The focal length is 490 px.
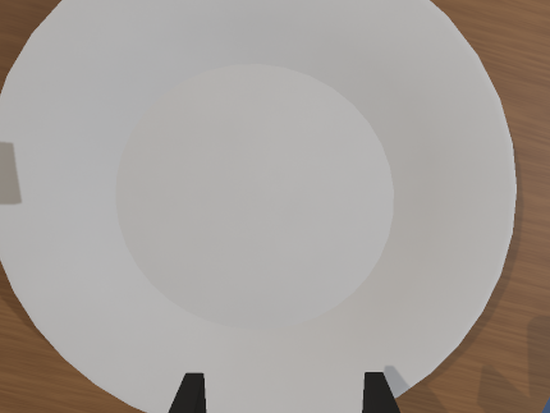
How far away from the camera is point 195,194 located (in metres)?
0.229

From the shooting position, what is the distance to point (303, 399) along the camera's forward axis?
0.246m

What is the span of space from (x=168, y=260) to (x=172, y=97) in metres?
0.077

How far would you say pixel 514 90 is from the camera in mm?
214

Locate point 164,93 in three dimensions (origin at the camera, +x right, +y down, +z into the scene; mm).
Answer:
(-48, -49, 216)

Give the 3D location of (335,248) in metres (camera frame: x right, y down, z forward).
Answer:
(0.029, 0.020, 0.235)

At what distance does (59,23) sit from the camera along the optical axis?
0.627ft

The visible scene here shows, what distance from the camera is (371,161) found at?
0.728 ft

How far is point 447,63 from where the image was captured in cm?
19.3

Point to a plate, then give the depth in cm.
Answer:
(251, 179), 22.6 cm

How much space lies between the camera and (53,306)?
232 millimetres

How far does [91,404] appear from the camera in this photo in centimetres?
27.2
